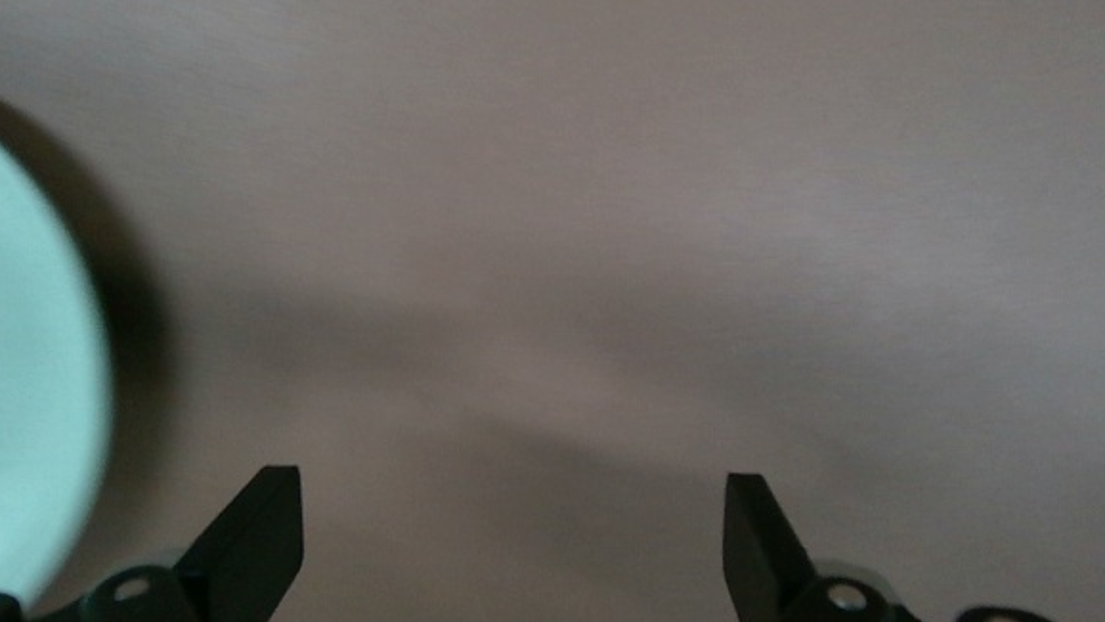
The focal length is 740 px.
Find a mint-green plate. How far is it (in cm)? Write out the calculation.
Pixel: (25, 353)
Edges: (26, 175), (26, 601)
Span in pixels = 601 - 175 = 426 px
Physical span ≈ 12.3 cm
Depth = focal length · physical span / span in pixels = 740 · 12.3 / 426 = 21.4 cm
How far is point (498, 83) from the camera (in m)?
0.24
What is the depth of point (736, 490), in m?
0.14
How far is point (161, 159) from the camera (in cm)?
23.2
